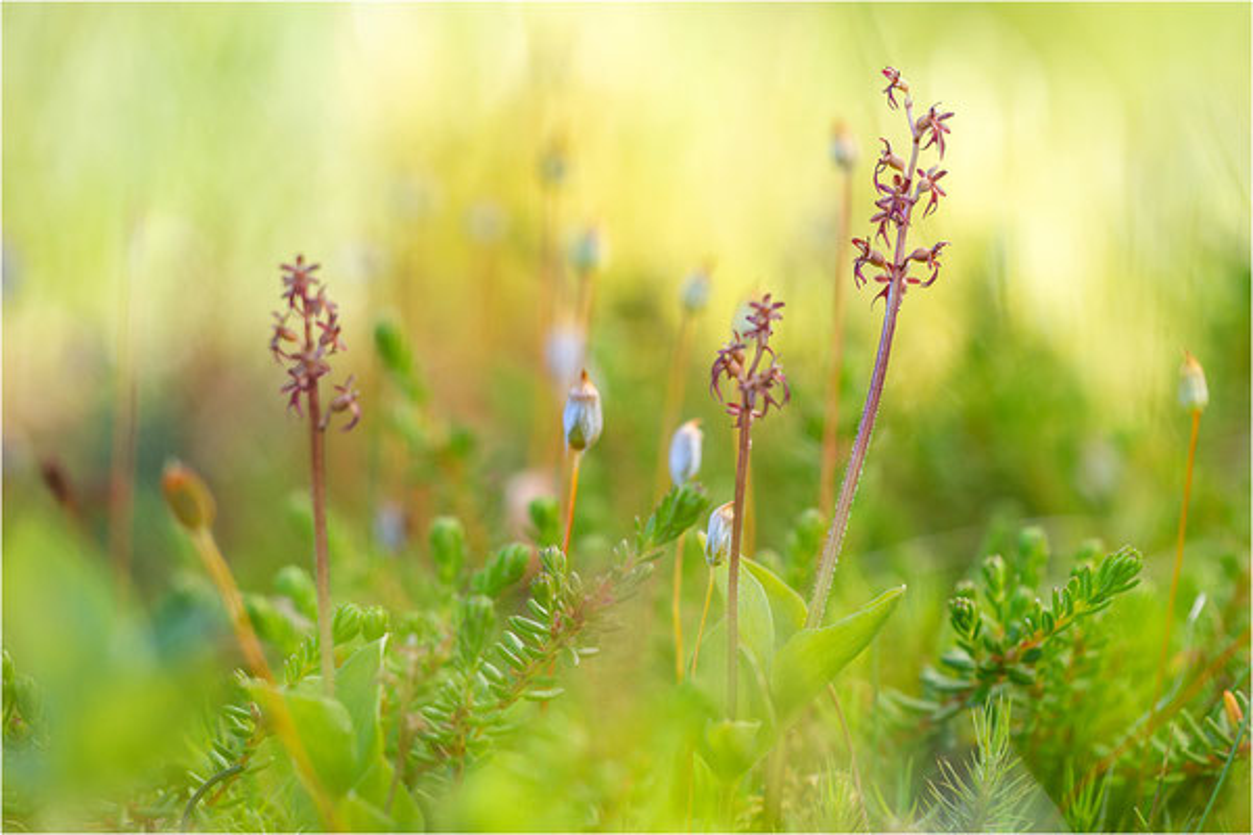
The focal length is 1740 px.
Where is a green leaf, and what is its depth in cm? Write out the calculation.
Position in the image: (825, 654)
Endpoints: (773, 696), (903, 587)
Apparent span = sqrt((903 - 773)^2 + (696 - 587)^2) = 170 px
True span: about 1.5 cm
Depth = focal length * true span / apparent span = 1740 * 1.5 / 170 = 15.4 cm
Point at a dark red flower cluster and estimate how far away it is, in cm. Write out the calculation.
Position in the image: (903, 199)
Endpoints: (886, 297), (899, 72)
Apparent span = sqrt((899 - 886)^2 + (297 - 72)^2) = 225 px
True span: about 2.1 cm
Depth = focal length * true span / apparent span = 1740 * 2.1 / 225 = 16.2 cm
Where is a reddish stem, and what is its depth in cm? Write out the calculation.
Position in the image: (869, 408)
Endpoints: (819, 625), (911, 107)
Apparent span = sqrt((911 - 819)^2 + (625 - 107)^2) = 526 px
True span: about 4.8 cm
Depth = focal length * true span / apparent span = 1740 * 4.8 / 526 = 15.9 cm
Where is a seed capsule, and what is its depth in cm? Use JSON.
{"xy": [583, 416], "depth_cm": 17.7}
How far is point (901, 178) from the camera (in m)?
0.163
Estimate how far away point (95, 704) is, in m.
0.148
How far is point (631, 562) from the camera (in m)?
0.170
